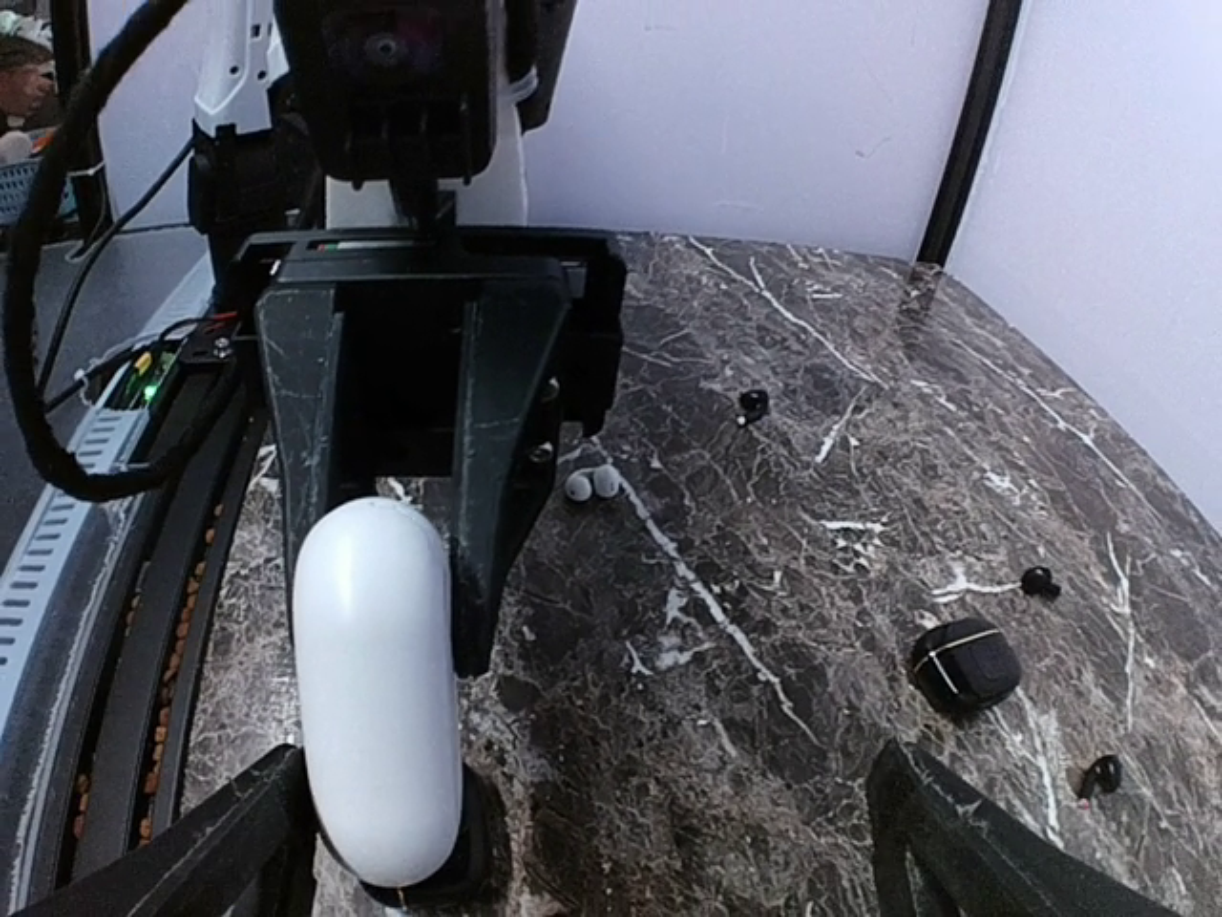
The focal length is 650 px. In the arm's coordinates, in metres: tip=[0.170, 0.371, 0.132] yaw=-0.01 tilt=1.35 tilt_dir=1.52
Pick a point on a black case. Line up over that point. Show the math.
Black case: at (965, 667)
Where the gripper would land: below the picture
Offset right in the picture ~ 0.174 m
Offset up in the picture ~ 0.092 m
Picture right, in the arm's axes = (cos(yaw), sin(yaw)) = (cos(-0.01), sin(-0.01)) = (1.000, -0.010)
Picture up, in the arm's axes = (-sin(yaw), cos(yaw)) = (0.010, 1.000)
Move = offset right * picture right + offset up * picture up = 0.174 * (1.000, -0.010) + 0.092 * (0.010, 1.000) = (0.175, 0.090) m
Target = tip + move = (0.170, 0.371) + (0.175, 0.090) = (0.345, 0.461) m
Length of the move = sqrt(0.175**2 + 0.090**2) = 0.197 m
Lined up before moving (within 0.02 m)? 0.197 >= 0.02, so no
